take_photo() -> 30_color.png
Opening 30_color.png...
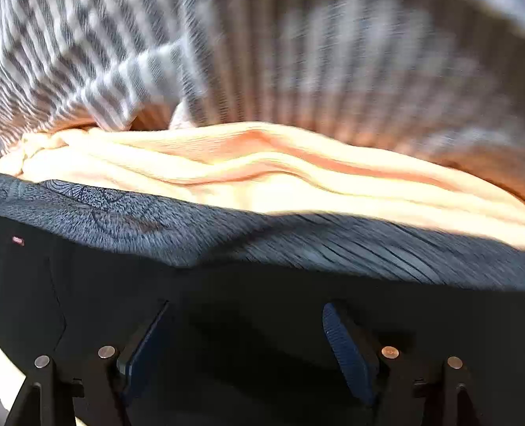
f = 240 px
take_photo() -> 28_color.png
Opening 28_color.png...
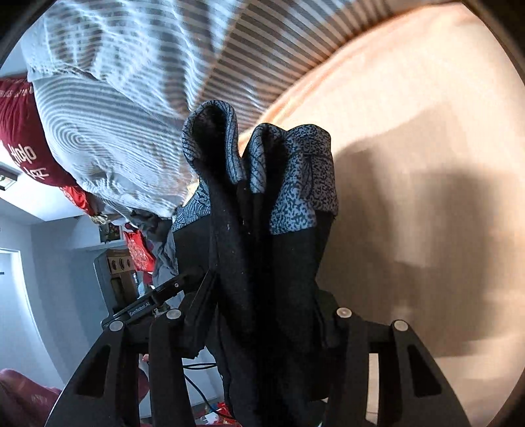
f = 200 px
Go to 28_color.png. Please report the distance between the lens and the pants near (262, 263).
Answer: 98 mm
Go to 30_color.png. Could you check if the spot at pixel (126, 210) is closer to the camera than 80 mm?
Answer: no
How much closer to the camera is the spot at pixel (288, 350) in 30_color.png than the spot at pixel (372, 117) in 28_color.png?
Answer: 35 mm
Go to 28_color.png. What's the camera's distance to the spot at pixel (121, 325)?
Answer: 62 mm
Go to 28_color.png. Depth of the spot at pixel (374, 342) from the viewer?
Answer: 61 mm
